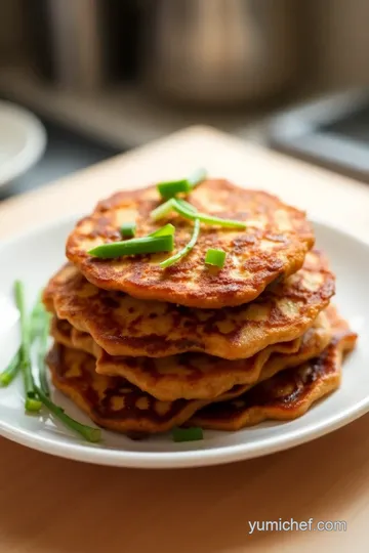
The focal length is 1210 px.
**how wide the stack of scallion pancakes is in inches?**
About 4.1 inches.

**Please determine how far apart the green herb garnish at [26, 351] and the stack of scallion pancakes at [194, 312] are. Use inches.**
About 2.9 inches.

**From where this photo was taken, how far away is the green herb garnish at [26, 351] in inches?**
About 18.6 inches.

